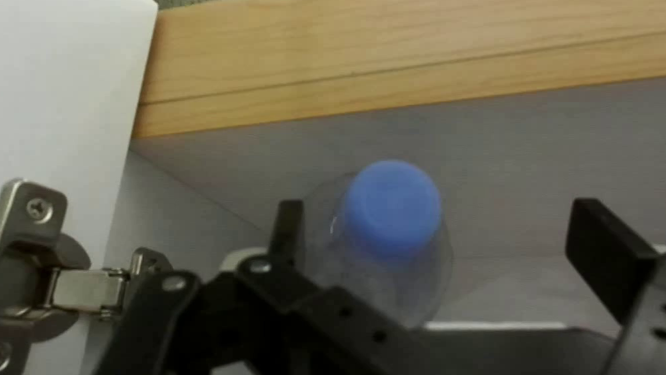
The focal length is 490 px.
Operator: Depth estimate for the spot at (25, 197), please. (Unit: mm)
Robot: 160 mm
Operator: Tell me how far into the scene the spot at (75, 285) sits, measured from the camera. (Unit: mm)
Robot: 173 mm
Operator: For this photo, is the spot at (586, 39) or the spot at (226, 246) closer to the camera?
Robot: the spot at (586, 39)
Operator: How far back from the lens is the spot at (483, 275)? (Unit: mm)
Robot: 414 mm
Operator: How far back from the lens is the spot at (368, 124)? (Unit: mm)
Robot: 193 mm
Operator: distance the spot at (368, 124) and the spot at (226, 246)
(Unit: mm)
Robot: 146 mm
Operator: The spot at (75, 285) is how far from the spot at (81, 63)? (Unit: mm)
Robot: 83 mm
Operator: depth of the spot at (81, 63)
(Unit: mm)
Robot: 188 mm
